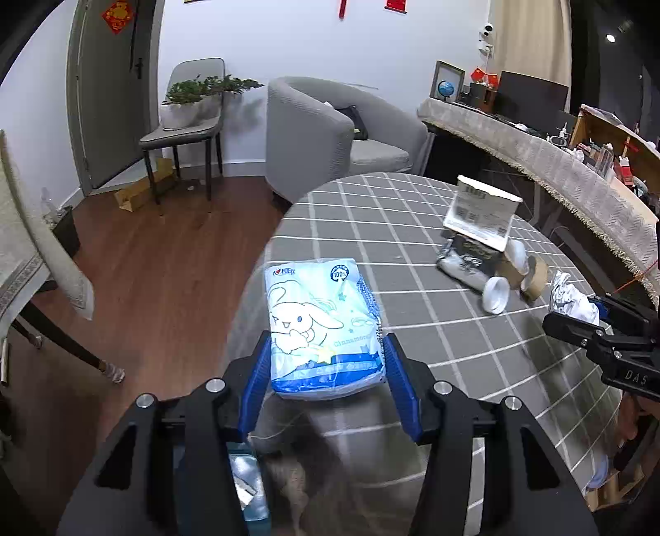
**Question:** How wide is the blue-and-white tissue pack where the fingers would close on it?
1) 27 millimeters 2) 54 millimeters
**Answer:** 2

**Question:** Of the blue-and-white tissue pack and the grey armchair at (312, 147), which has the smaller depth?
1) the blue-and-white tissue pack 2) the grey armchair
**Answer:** 1

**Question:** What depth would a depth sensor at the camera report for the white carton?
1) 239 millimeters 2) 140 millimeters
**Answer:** 1

